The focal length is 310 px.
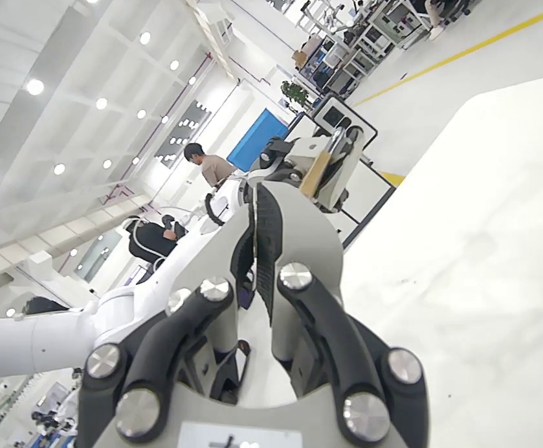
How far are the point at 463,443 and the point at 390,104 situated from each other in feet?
13.790

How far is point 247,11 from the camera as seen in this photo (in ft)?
15.722

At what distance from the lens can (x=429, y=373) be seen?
32.7cm

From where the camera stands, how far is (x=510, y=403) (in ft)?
0.804

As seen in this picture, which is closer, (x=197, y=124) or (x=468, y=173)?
(x=468, y=173)

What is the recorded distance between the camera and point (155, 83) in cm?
518.4

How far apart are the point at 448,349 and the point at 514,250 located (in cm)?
11.9

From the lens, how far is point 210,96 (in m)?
6.291

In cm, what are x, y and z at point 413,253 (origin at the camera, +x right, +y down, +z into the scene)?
(20.6, 4.0, 46.8)

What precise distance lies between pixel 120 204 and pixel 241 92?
3526 millimetres

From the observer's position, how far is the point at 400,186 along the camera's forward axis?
620 millimetres

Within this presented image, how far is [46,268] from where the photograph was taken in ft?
15.797

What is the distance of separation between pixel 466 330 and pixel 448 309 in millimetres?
37

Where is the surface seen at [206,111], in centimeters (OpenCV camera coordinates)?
(-133.9, -241.8, 632.9)

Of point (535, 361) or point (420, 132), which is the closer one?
point (535, 361)

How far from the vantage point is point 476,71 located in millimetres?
2403

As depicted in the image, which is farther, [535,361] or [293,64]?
[293,64]

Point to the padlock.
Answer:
(314, 171)
